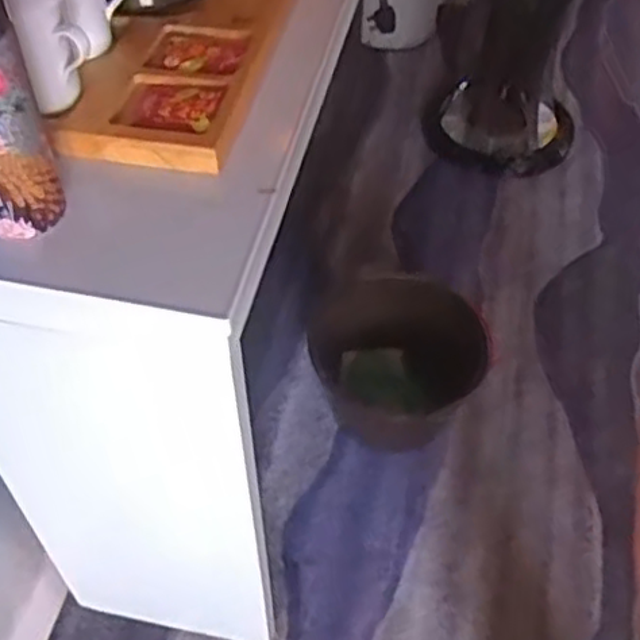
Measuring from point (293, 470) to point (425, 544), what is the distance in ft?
0.742

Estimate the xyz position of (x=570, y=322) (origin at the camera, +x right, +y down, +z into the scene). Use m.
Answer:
(0.435, 0.003, 1.452)

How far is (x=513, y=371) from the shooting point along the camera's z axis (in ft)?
4.499

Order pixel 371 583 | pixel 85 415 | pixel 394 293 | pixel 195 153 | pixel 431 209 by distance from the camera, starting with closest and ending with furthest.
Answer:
pixel 195 153, pixel 85 415, pixel 371 583, pixel 394 293, pixel 431 209

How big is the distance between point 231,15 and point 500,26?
37.59 inches

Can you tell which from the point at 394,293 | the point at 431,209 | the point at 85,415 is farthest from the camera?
the point at 431,209

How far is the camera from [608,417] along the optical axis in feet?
4.291

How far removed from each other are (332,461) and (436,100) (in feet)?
2.796

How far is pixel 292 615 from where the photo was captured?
45.73 inches

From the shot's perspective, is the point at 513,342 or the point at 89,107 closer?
the point at 89,107

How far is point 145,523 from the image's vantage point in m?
0.971

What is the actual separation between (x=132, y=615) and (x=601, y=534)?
0.683 m

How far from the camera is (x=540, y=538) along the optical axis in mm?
1230

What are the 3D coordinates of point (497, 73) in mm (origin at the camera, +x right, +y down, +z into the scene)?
(352, -489, 1632)

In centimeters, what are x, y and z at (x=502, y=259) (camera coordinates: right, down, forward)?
(33.8, -11.2, 153.2)

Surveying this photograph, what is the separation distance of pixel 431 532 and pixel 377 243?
0.574 m

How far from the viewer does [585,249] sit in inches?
61.83

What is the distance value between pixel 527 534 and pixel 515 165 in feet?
2.537

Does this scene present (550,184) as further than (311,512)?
Yes

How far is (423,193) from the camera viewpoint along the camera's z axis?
1629 millimetres

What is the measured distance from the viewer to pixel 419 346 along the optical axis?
134.0cm

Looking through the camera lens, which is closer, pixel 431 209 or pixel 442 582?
pixel 442 582

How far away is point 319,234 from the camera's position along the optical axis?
1499 mm
